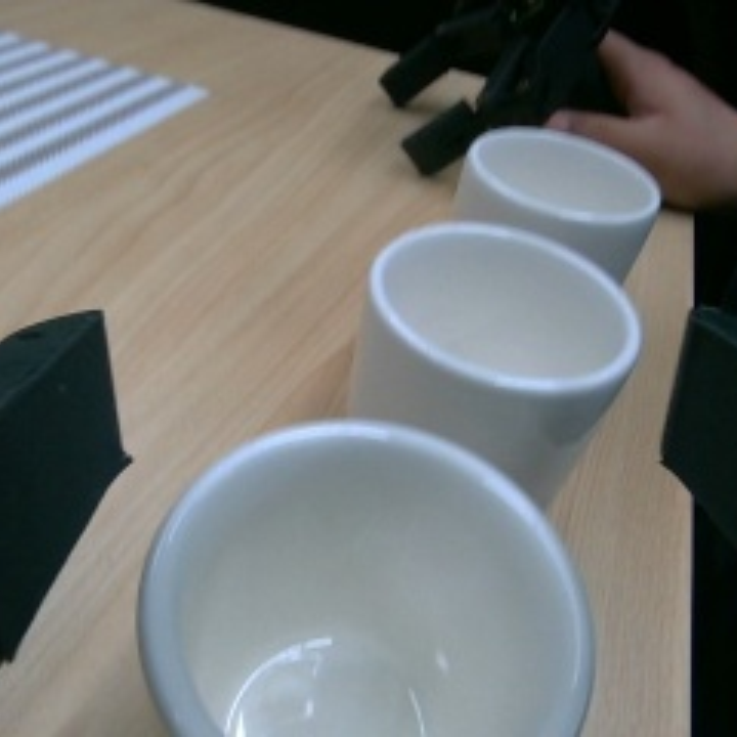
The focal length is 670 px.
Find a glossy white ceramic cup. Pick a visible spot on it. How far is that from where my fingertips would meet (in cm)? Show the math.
Where the fingertips would meet: pixel (382, 339), depth ≈ 10.8 cm
Glossy white ceramic cup: pixel (499, 339), depth ≈ 18.1 cm
Forward = object depth - fingertip depth = 18.1 - 10.8 = 7.3 cm
Right of the fingertips ≈ 3.5 cm
Down from the fingertips ≈ -0.3 cm
Straight-line distance = √(forward² + right² + down²) = √(7.3² + 3.5² + (-0.3)²) = 8.1 cm
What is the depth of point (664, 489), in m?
0.211
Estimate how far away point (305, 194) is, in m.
0.322
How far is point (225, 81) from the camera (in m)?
0.418
